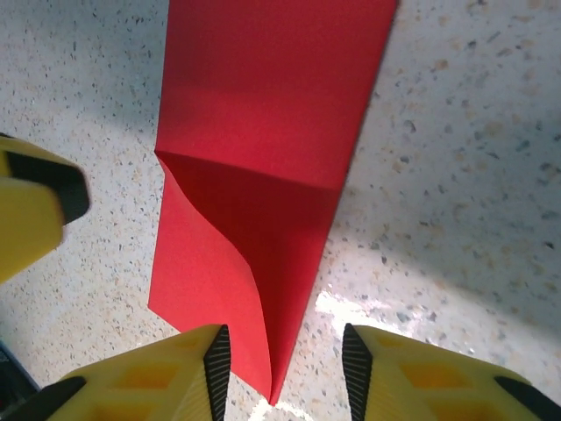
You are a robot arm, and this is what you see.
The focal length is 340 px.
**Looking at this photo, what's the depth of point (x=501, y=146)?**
3.8 in

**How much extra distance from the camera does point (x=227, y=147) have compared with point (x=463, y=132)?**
2.0 in

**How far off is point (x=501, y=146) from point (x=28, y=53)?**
11.6 in

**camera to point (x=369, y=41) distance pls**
4.4 in

